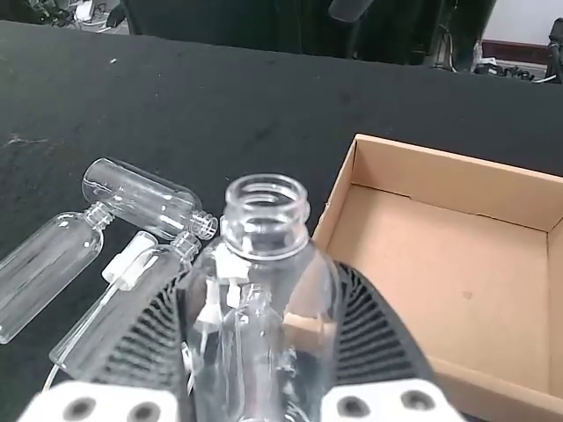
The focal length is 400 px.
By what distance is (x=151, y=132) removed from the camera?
360 mm

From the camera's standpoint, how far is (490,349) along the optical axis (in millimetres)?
245

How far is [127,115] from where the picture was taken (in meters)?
0.374

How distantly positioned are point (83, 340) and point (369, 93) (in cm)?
30.5

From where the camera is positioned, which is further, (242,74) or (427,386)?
(242,74)

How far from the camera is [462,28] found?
108.2 centimetres

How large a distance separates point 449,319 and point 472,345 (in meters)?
0.019

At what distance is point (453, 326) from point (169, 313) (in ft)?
0.693

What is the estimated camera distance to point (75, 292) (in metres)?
0.279

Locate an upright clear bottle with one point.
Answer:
[263, 264]

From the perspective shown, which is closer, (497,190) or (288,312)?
(288,312)

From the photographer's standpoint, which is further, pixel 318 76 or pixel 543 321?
pixel 318 76

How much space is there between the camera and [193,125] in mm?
360

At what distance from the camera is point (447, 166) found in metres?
0.279

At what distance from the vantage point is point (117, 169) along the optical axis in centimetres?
29.9

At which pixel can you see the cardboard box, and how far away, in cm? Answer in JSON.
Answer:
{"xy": [458, 236], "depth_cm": 28.8}

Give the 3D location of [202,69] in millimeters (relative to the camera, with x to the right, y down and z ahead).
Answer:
(-75, -138, 409)

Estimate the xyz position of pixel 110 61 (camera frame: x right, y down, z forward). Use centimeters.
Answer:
(-17.7, -15.3, 42.9)
